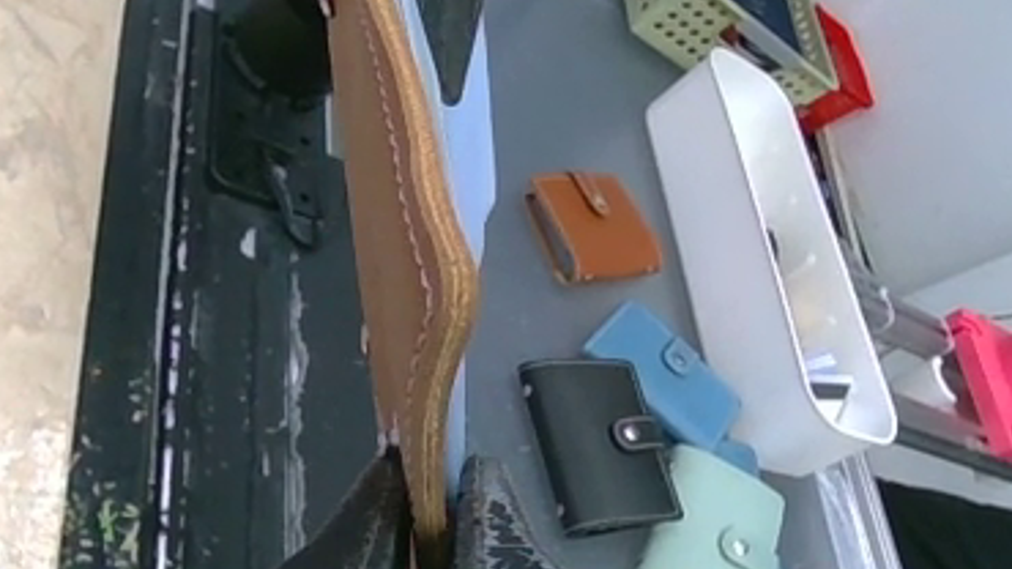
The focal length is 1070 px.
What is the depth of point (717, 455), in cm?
67.3
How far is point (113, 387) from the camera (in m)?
0.470
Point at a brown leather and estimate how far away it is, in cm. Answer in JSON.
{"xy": [417, 263], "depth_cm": 12.4}
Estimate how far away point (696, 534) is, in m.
0.622
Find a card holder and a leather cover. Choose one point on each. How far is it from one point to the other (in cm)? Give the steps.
Card holder: pixel (685, 392), depth ≈ 68.8 cm
Leather cover: pixel (600, 436), depth ≈ 62.0 cm
Difference across the image ≈ 6.4 cm
Depth difference = 68.8 - 62.0 = 6.8 cm
Distance = √(difference across the image² + depth difference²) = √(6.4² + 6.8²) = 9.3 cm
